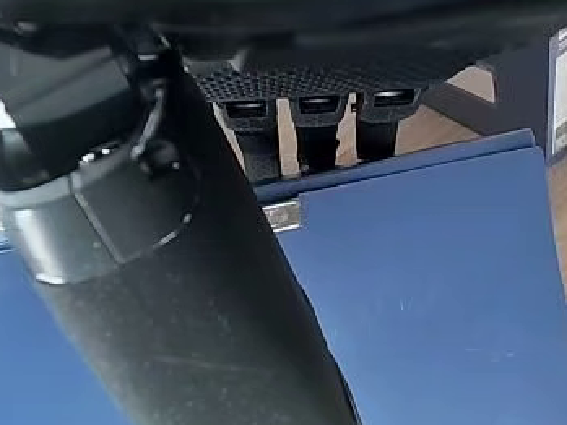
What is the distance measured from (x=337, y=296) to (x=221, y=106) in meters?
0.06

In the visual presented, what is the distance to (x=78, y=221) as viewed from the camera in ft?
0.20

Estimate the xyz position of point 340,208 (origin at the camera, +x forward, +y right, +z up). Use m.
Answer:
(0.130, 0.015, 0.001)

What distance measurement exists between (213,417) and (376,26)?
6.1 centimetres

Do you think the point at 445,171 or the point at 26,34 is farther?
the point at 445,171

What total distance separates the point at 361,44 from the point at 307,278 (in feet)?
0.24

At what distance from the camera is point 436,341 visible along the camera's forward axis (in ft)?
0.48

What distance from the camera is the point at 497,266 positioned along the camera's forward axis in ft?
0.47

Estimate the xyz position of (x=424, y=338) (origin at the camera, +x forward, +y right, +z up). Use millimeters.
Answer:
(144, 40, -36)

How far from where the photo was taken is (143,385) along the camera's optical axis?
0.07 m

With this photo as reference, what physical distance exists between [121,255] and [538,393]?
0.15 m

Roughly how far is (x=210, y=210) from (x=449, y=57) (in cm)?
4.2

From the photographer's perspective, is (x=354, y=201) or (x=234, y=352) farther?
(x=354, y=201)

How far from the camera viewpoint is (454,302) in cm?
14.3

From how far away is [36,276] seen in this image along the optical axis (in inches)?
2.48

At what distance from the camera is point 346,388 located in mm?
92

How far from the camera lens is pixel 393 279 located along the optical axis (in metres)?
0.14

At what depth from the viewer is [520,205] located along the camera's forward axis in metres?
0.14

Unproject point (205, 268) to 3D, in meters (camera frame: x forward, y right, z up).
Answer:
(0.068, -0.011, -0.008)

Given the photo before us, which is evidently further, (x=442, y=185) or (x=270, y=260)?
(x=442, y=185)

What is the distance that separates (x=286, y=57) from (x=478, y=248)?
0.09 metres

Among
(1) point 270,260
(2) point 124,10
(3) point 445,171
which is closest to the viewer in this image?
(2) point 124,10

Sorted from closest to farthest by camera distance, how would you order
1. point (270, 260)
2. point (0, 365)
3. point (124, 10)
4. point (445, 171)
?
point (124, 10)
point (270, 260)
point (0, 365)
point (445, 171)
